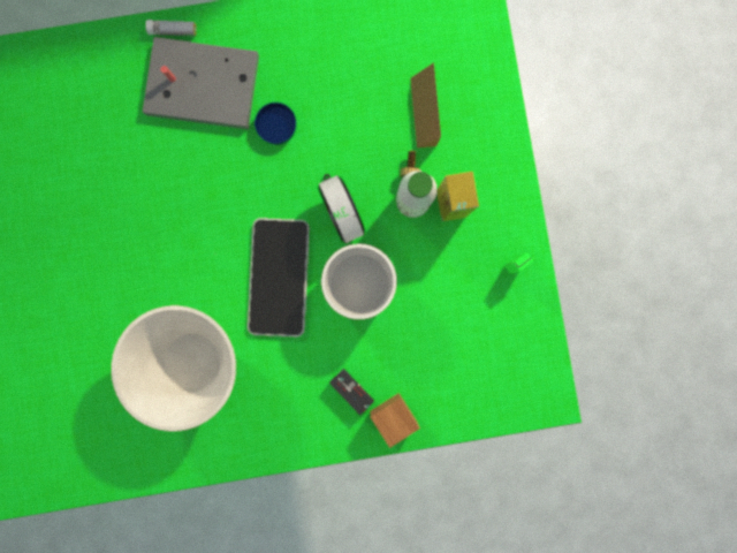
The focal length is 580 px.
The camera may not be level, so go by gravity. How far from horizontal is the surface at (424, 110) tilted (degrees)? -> 60
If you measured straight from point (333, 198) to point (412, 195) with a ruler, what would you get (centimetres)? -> 10.0
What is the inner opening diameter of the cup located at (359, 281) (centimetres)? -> 8.6
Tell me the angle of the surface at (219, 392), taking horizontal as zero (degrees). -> 65
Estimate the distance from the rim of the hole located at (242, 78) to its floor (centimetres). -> 1.1
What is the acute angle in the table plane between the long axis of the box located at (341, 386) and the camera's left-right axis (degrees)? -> 46
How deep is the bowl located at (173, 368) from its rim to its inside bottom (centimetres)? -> 7.6
